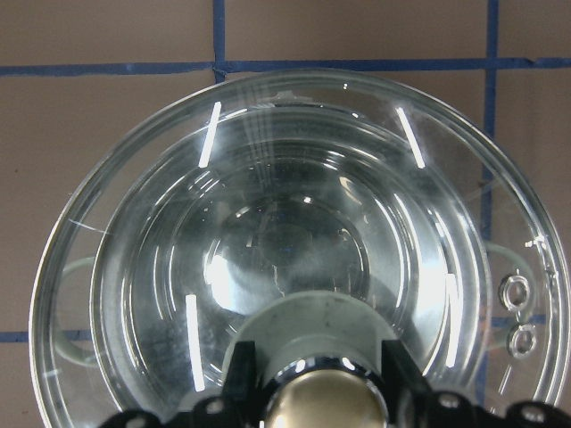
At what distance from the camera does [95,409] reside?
209 millimetres

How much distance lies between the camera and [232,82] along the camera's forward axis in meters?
0.203

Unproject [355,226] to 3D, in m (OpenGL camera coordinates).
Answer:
(0.048, -0.009, -0.290)

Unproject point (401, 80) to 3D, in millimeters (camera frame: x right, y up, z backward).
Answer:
(101, 118, -367)

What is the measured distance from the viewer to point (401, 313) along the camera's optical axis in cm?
29.2

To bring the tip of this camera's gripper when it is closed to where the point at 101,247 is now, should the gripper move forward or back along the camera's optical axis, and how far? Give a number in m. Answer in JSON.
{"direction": "forward", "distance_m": 0.051}

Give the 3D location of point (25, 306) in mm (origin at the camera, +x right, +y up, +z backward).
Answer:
(-238, -84, -376)

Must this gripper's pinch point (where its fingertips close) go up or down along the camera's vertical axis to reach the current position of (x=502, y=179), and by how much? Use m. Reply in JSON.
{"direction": "up", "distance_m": 0.074}

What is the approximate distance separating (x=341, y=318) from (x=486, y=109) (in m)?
0.293

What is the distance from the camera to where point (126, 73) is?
14.18 inches

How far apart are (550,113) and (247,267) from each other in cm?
30.6

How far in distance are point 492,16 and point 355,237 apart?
24.4 centimetres

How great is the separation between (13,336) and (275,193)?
0.953 ft

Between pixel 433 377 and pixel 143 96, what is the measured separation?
0.316 meters

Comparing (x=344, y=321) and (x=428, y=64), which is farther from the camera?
(x=428, y=64)

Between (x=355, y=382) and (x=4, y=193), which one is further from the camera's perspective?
(x=4, y=193)

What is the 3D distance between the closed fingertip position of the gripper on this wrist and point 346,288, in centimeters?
14.6

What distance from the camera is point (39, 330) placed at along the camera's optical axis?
0.615ft

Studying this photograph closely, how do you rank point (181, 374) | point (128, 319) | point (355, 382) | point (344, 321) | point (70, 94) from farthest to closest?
point (70, 94) > point (181, 374) > point (128, 319) > point (344, 321) > point (355, 382)

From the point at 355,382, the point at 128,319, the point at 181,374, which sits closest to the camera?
the point at 355,382

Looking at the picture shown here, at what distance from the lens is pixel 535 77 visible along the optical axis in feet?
1.217

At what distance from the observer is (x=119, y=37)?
0.357 meters

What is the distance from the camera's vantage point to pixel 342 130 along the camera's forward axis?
23.3 cm

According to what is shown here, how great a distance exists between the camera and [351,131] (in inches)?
9.13

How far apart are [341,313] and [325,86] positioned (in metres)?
0.113

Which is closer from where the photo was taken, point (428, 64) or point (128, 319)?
point (128, 319)

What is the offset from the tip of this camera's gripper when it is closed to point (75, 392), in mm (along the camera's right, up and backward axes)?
(-114, -29, -40)
